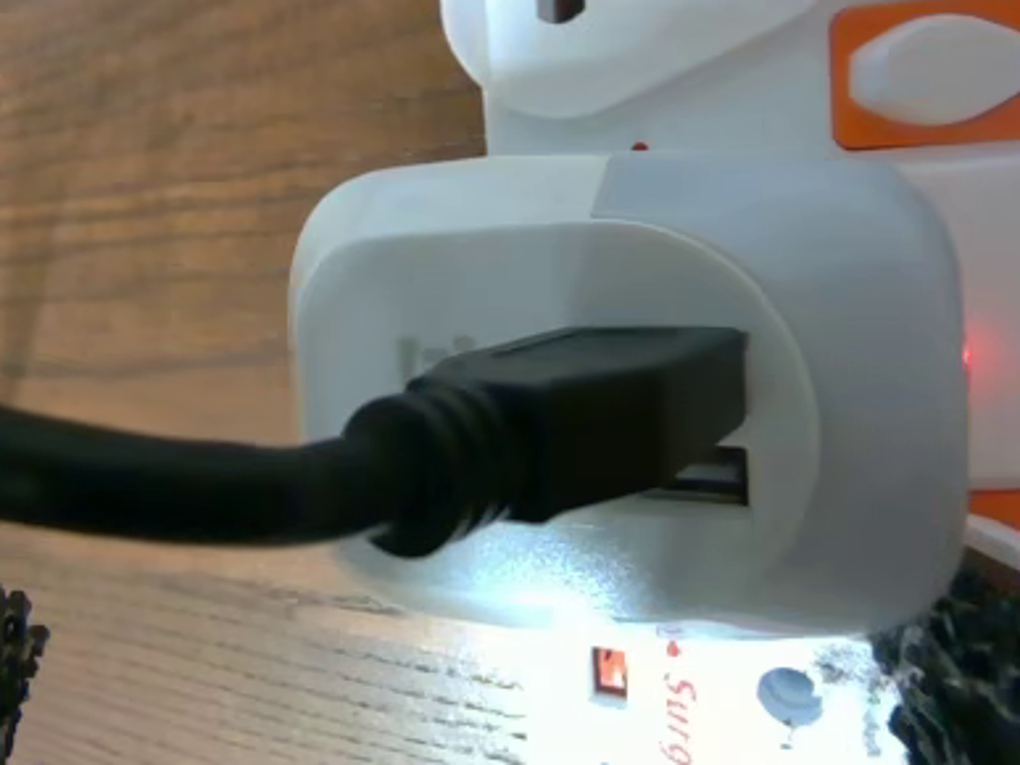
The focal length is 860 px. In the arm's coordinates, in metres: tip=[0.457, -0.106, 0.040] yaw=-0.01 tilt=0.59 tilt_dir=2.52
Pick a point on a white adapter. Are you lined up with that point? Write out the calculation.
White adapter: at (467, 254)
Going straight down, the gripper lands at: (414, 629)
Gap right in the image ≈ 0.010 m
Gap up in the image ≈ 0.042 m
Image right, in the arm's axes = (cos(yaw), sin(yaw)) = (cos(-0.01), sin(-0.01)) = (1.000, -0.010)
Image up, in the arm's axes = (-sin(yaw), cos(yaw)) = (0.010, 1.000)
Move = gap right × image right + gap up × image up = 0.010 × (1.000, -0.010) + 0.042 × (0.010, 1.000) = (0.010, 0.042) m
New position = tip + move = (0.457, -0.106) + (0.010, 0.042) = (0.467, -0.064) m
Distance to move = √(0.010² + 0.042²) = 0.043 m
Lined up (within 0.02 m)? 0.043 ≥ 0.02, so no
